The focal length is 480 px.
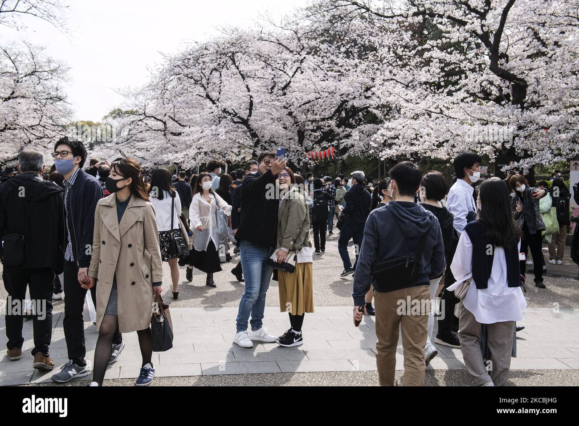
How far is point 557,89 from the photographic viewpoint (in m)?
12.2

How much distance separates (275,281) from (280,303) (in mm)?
3475

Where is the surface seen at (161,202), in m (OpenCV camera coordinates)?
(-1.82, -0.14, 6.84)

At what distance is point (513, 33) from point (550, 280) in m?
8.35

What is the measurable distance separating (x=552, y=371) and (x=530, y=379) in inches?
14.1

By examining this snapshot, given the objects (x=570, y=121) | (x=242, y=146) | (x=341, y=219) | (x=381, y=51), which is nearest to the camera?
(x=341, y=219)

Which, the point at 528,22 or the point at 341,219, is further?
the point at 528,22

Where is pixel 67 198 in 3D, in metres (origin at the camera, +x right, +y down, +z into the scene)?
(-1.96, -0.13, 4.26)

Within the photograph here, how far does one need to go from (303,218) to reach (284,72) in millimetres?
19514

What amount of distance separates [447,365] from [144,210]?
3.18 meters

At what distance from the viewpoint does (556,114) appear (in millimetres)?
12250

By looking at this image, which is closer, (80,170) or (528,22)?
(80,170)

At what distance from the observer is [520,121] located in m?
12.9

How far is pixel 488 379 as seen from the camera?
3914 mm

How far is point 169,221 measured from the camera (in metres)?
6.85

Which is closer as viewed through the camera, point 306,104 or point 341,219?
point 341,219

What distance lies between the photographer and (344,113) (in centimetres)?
2427

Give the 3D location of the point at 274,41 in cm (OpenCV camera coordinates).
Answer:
(-75, -840, 2366)

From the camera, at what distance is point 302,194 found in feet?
17.0

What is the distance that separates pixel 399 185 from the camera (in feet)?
11.5

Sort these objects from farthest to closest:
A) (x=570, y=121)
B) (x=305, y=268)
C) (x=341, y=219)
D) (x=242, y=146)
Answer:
1. (x=242, y=146)
2. (x=570, y=121)
3. (x=341, y=219)
4. (x=305, y=268)

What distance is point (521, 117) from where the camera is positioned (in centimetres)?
1288

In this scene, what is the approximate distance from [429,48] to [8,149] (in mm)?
22965
